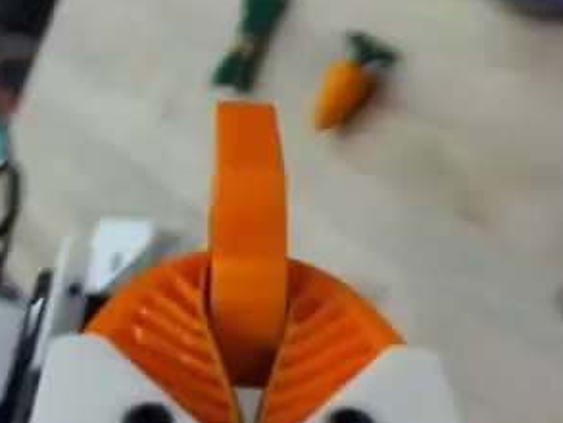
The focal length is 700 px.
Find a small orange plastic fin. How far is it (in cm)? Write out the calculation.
Location: (246, 291)
Edges: (210, 244), (287, 244)
Apparent size = 287 - 210 = 77 px
Actual size: about 1.9 cm
Distance from the camera = focal length * actual size / apparent size = 700 * 1.9 / 77 = 17.3 cm
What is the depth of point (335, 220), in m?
0.497
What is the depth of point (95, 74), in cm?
81.3
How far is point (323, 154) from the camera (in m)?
0.520
